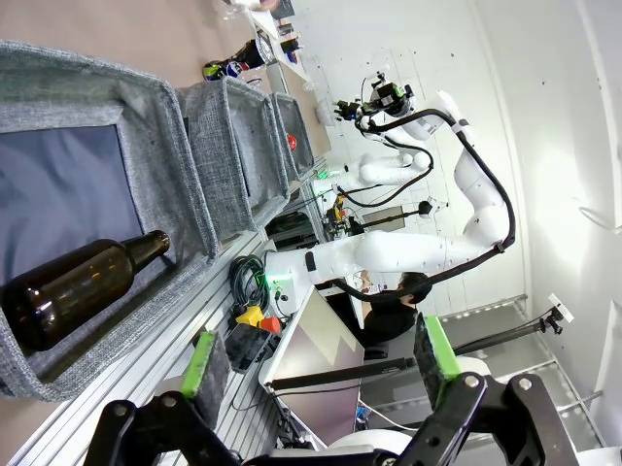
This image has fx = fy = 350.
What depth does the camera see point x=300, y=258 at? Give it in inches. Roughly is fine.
39
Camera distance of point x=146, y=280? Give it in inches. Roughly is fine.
14
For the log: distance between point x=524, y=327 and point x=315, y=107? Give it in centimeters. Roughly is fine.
216
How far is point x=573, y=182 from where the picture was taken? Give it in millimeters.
2011
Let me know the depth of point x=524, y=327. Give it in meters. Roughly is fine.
0.55
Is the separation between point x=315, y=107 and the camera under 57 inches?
no
